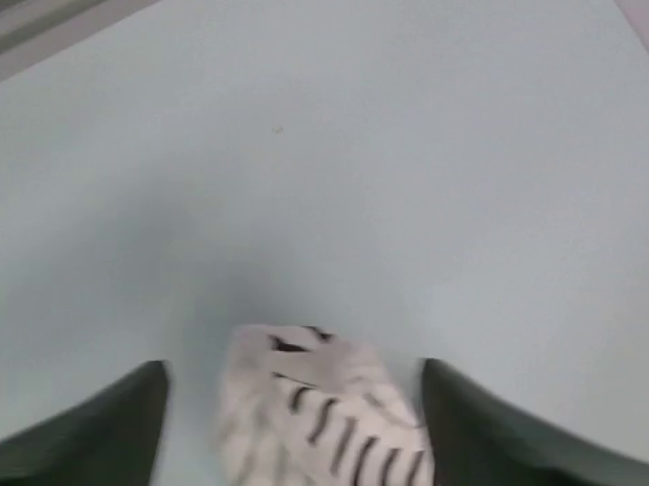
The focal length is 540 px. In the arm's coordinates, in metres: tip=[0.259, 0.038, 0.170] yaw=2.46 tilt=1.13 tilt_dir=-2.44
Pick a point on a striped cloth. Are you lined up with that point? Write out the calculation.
Striped cloth: pixel (325, 450)
Spot straight below the gripper: (190, 398)
Gap right in the image ≈ 0.075 m
Gap up in the image ≈ -0.029 m
Image right, in the arm's axes = (cos(yaw), sin(yaw)) = (cos(2.46), sin(2.46)) = (-0.777, 0.630)
Image up, in the arm's axes = (-sin(yaw), cos(yaw)) = (-0.630, -0.777)
Move = gap right × image right + gap up × image up = 0.075 × (-0.777, 0.630) + (-0.029) × (-0.630, -0.777) = (-0.040, 0.070) m
Target = tip + move = (0.259, 0.038) + (-0.040, 0.070) = (0.219, 0.108) m
Length of the move = √((-0.040)² + 0.070²) = 0.081 m
Lined up (within 0.02 m)? 0.081 ≥ 0.02, so no
